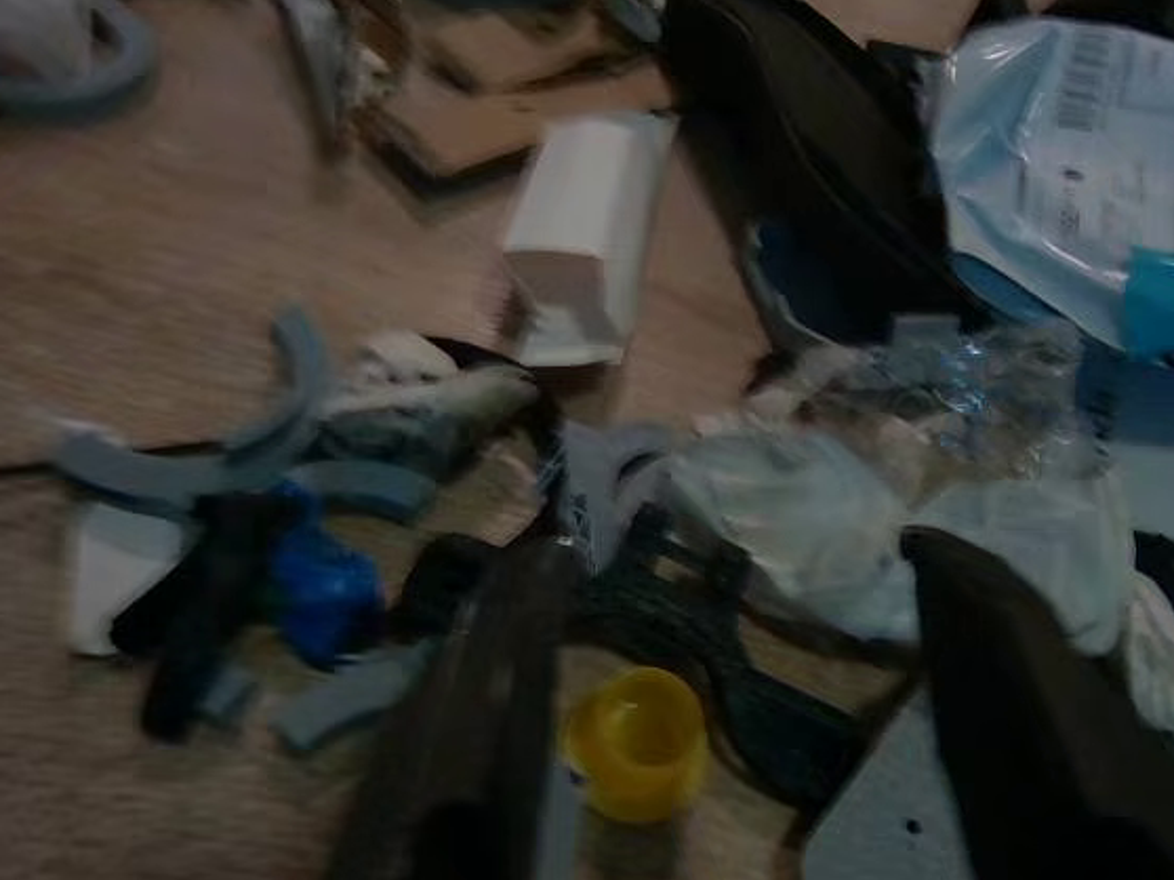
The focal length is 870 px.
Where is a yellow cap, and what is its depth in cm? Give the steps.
Position in the image: (634, 740)
Edges: (634, 668), (634, 824)
Size in pixels = 824 − 668 = 156 px
Physical size ≈ 3.0 cm
Depth = focal length × physical size ÷ size in pixels = 870 × 3.0 ÷ 156 = 16.7 cm
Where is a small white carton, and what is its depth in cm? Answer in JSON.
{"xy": [588, 203], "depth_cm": 25.4}
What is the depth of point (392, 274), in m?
0.260
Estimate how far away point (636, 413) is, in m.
0.245
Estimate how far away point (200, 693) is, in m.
0.165
